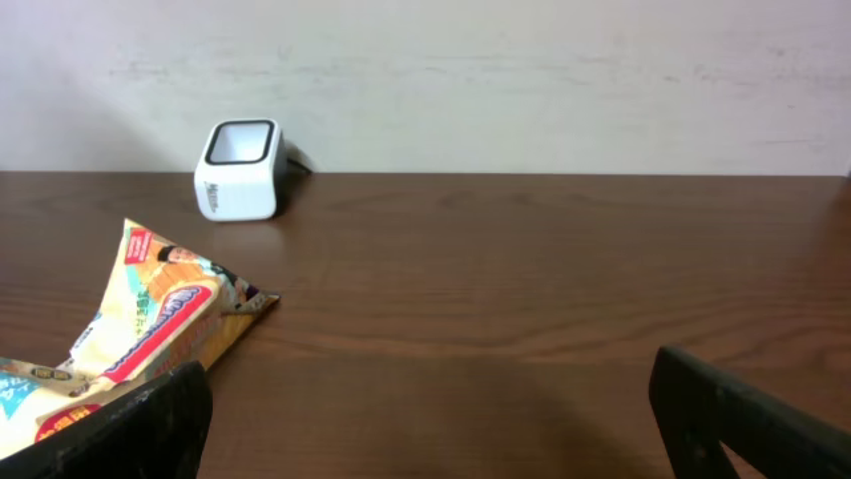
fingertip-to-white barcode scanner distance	43.2 cm
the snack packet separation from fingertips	25.2 cm
